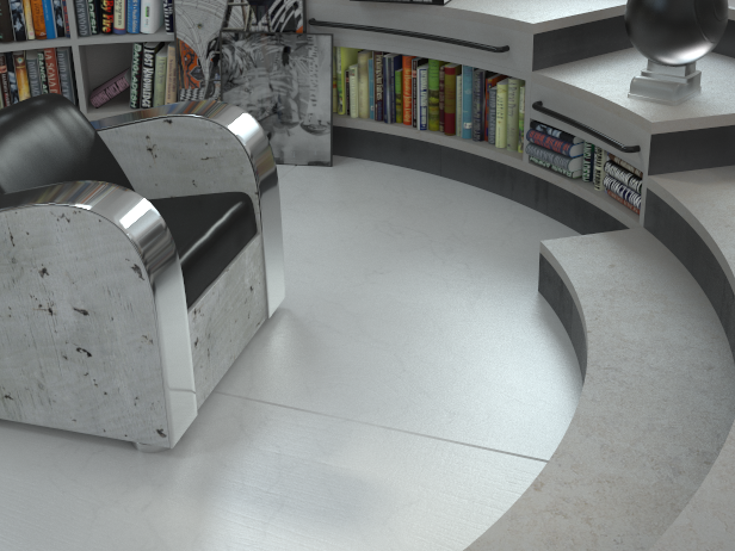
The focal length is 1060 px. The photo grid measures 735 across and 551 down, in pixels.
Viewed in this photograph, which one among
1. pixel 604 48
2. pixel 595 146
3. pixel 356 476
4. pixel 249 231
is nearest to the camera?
pixel 356 476

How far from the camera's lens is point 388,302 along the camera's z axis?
331 centimetres

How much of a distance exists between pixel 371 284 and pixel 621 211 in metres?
0.85

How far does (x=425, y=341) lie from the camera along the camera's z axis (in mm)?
3094

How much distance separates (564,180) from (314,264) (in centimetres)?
94

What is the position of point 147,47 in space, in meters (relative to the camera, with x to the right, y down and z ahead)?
(-0.96, -0.99, 4.50)

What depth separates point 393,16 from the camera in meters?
4.11

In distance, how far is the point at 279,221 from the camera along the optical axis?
124 inches

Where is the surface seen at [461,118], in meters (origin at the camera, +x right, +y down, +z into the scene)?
(0.37, -0.62, 4.15)

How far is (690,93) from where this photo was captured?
11.1 feet

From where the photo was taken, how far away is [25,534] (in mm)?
2371

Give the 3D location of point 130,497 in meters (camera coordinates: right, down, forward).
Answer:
(-0.55, 0.51, 2.48)

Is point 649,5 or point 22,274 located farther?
point 649,5

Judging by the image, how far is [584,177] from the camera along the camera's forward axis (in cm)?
371

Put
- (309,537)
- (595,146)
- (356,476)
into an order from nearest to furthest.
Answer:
(309,537) < (356,476) < (595,146)

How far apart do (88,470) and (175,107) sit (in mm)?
1061

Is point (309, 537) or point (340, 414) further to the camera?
point (340, 414)

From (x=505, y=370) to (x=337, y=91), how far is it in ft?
6.15

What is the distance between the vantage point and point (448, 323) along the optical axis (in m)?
3.18

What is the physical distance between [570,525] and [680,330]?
853mm

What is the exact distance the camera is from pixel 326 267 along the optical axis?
3542mm

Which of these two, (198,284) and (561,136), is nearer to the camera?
(198,284)

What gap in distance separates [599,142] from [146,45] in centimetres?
208
